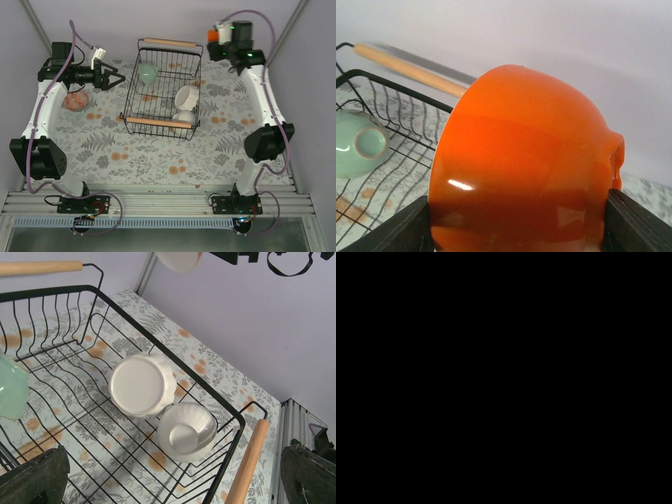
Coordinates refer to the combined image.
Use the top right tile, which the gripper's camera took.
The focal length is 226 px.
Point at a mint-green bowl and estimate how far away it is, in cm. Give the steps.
Pixel: (345, 144)
Endpoints: (344, 109), (353, 178)
Span in pixels = sqrt((353 - 344)^2 + (178 - 109)^2) = 70 px
True span ≈ 11.6 cm
Distance = focal length * true span / span in pixels = 226 * 11.6 / 70 = 37.5 cm
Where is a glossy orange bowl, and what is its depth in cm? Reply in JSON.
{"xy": [521, 163], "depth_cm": 7.8}
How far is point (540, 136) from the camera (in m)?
0.082
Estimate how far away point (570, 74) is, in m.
0.326
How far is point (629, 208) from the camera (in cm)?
7.3
